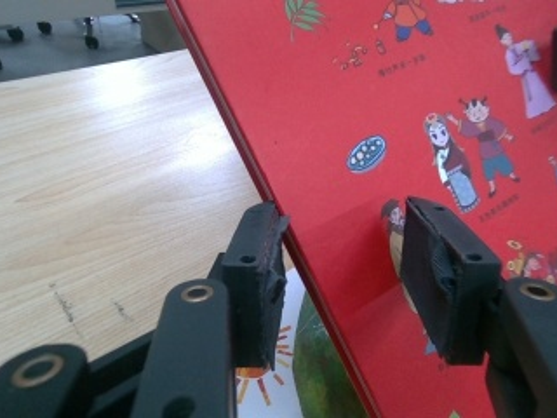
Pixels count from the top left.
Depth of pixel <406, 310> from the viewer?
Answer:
3.9 in
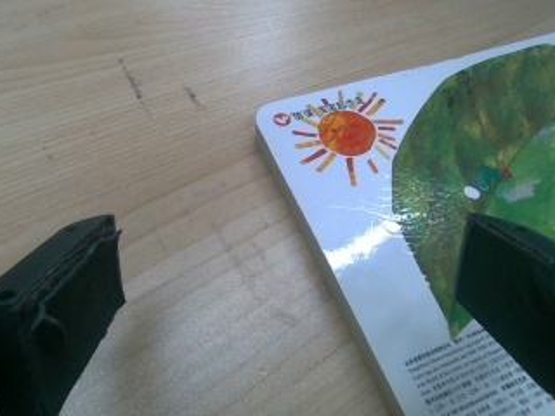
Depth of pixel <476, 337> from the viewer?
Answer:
4.4 in
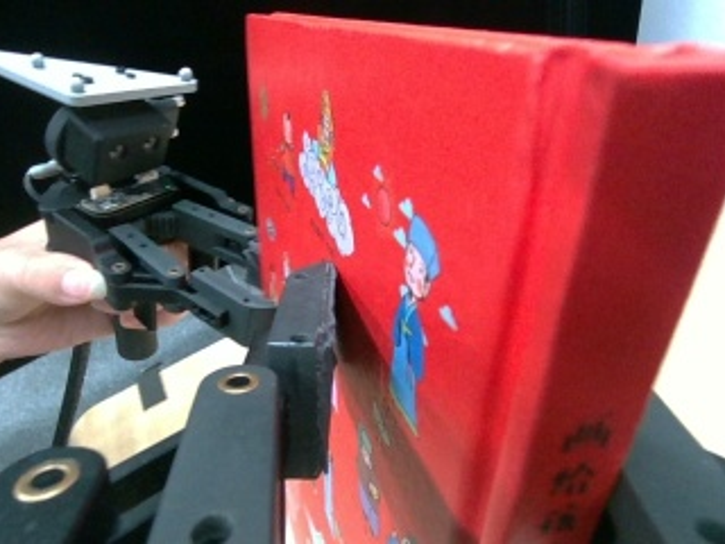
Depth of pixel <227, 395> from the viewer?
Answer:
2.6 in
